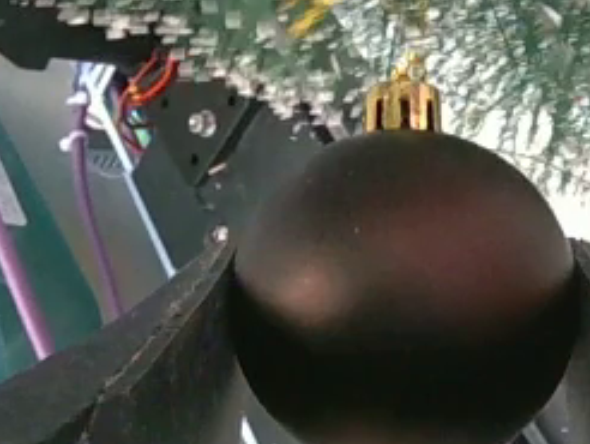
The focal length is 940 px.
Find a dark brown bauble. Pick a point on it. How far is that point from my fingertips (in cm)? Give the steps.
Where the fingertips would meet: at (398, 267), depth ≈ 14.9 cm
Dark brown bauble: at (404, 291), depth ≈ 11.6 cm
Forward = object depth − fingertip depth = 11.6 − 14.9 = -3.3 cm
Right of the fingertips ≈ 0.1 cm
Down from the fingertips ≈ -0.1 cm
Distance = √(forward² + right² + down²) = √((-3.3)² + 0.1² + (-0.1)²) = 3.3 cm
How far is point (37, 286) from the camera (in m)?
0.497
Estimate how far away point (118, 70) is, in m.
0.523
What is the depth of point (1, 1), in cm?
39.9
